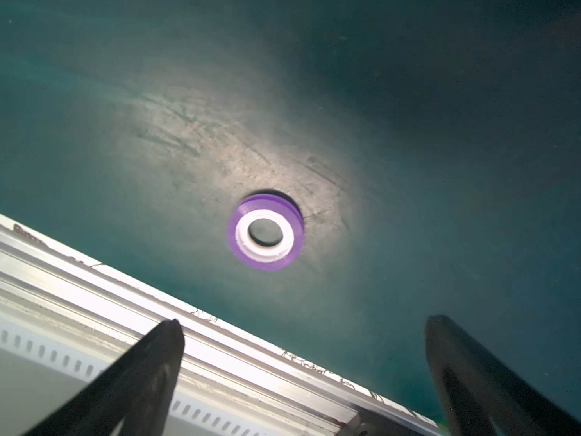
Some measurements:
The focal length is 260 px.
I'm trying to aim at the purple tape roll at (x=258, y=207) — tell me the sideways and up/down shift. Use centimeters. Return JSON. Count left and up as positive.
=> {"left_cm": 2.7, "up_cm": 0.3}
